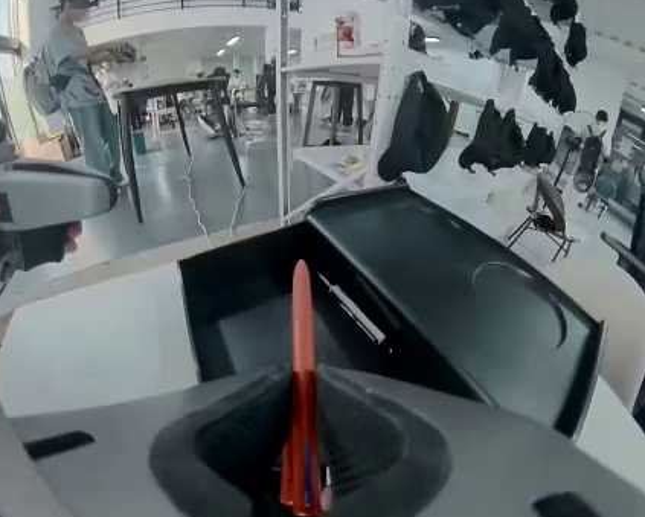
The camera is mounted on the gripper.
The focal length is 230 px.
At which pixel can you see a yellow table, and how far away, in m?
no yellow table in this image

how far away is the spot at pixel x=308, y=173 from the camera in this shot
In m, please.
1.771 metres

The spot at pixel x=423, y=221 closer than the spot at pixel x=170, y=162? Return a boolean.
true

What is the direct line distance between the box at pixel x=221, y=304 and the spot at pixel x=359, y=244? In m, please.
0.135 metres

